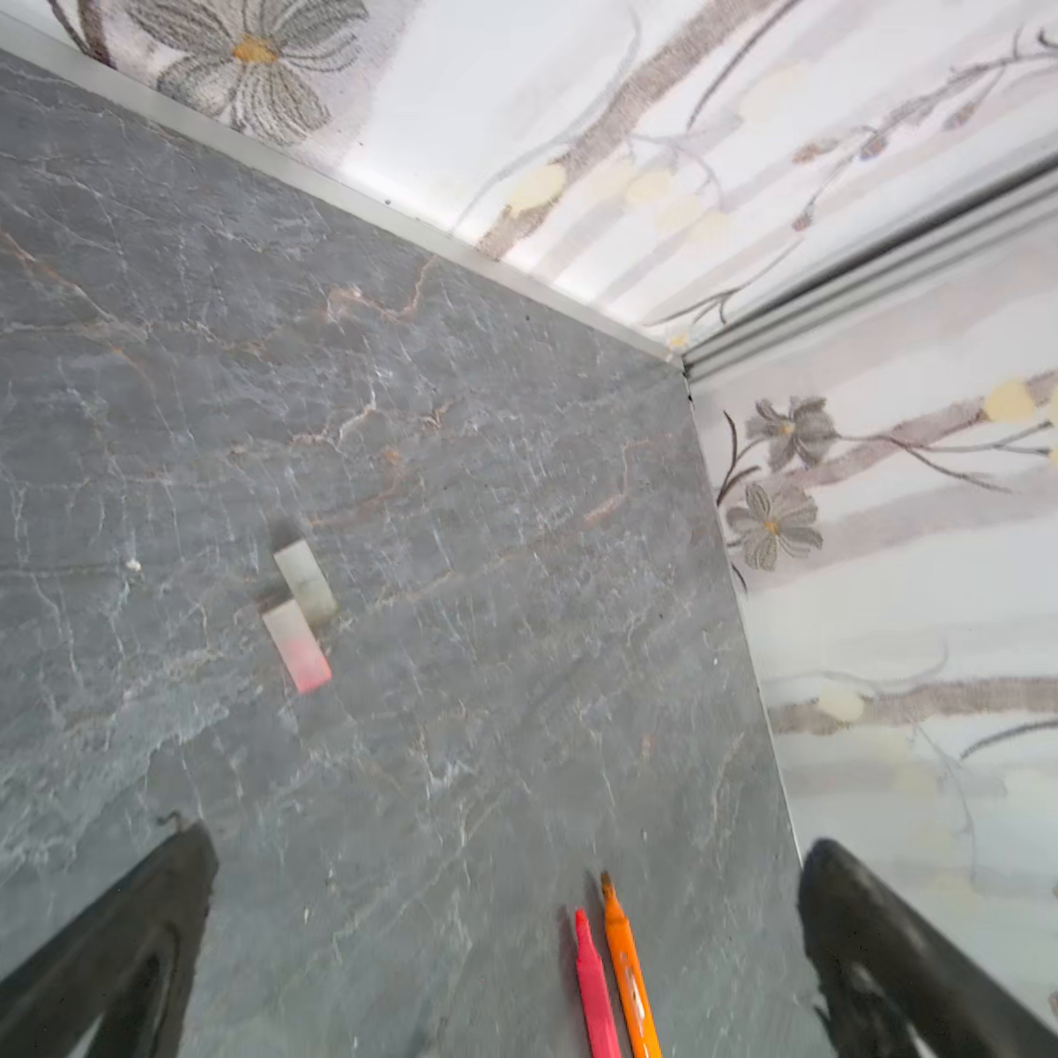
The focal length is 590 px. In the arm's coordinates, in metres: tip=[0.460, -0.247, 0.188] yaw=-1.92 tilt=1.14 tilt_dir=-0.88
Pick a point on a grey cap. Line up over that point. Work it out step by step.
Grey cap: at (304, 578)
Spot straight below the gripper: (124, 836)
Offset right in the image ≈ 0.044 m
Offset up in the image ≈ 0.095 m
Image right, in the arm's axes = (cos(yaw), sin(yaw)) = (cos(-1.92), sin(-1.92)) = (-0.342, -0.940)
Image up, in the arm's axes = (-sin(yaw), cos(yaw)) = (0.940, -0.342)
Move = offset right × image right + offset up × image up = 0.044 × (-0.342, -0.940) + 0.095 × (0.940, -0.342) = (0.074, -0.074) m
Goal = tip + move = (0.460, -0.247) + (0.074, -0.074) = (0.534, -0.321) m
Length of the move = √(0.074² + (-0.074)²) = 0.105 m
Lined up before moving (within 0.02 m)? 0.105 ≥ 0.02, so no
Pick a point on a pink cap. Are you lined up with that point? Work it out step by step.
Pink cap: at (298, 650)
Spot straight below the gripper: (124, 836)
Offset right in the image ≈ 0.045 m
Offset up in the image ≈ 0.065 m
Image right, in the arm's axes = (cos(yaw), sin(yaw)) = (cos(-1.92), sin(-1.92)) = (-0.342, -0.940)
Image up, in the arm's axes = (-sin(yaw), cos(yaw)) = (0.940, -0.342)
Move = offset right × image right + offset up × image up = 0.045 × (-0.342, -0.940) + 0.065 × (0.940, -0.342) = (0.046, -0.065) m
Goal = tip + move = (0.460, -0.247) + (0.046, -0.065) = (0.506, -0.312) m
Length of the move = √(0.046² + (-0.065)²) = 0.080 m
Lined up (within 0.02 m)? 0.080 ≥ 0.02, so no
